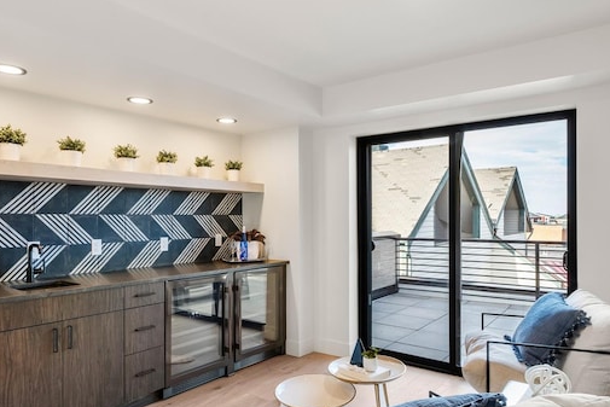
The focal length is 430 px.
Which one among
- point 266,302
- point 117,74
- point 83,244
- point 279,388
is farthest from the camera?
point 266,302

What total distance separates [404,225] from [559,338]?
1.97 m

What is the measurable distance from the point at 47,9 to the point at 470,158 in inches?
121

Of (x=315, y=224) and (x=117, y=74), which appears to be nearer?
(x=117, y=74)

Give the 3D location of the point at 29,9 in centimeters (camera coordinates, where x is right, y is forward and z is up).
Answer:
(-127, 198, 89)

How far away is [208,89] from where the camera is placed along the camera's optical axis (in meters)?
2.97

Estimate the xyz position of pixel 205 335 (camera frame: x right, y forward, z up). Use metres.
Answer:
(-0.80, 3.40, -1.06)

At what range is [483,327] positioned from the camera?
10.5 ft

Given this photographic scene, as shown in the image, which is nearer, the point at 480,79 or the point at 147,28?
the point at 147,28

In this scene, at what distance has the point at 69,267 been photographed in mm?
3133

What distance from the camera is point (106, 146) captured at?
342cm

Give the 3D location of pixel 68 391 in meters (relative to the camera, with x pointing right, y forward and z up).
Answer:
(-1.42, 2.52, -1.13)

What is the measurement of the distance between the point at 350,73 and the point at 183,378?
2695 mm

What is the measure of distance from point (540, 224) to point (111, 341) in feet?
10.4

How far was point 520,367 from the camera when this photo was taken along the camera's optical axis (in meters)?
2.24

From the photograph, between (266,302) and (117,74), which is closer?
(117,74)

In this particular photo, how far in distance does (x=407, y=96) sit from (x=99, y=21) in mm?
2159

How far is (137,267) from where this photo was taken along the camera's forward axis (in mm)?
3576

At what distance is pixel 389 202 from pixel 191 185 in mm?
1826

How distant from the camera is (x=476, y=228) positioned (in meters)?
3.54

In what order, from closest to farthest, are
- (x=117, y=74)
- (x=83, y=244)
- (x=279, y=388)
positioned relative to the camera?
(x=279, y=388), (x=117, y=74), (x=83, y=244)

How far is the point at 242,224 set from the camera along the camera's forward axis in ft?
14.8

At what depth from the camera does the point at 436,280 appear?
3.72 metres
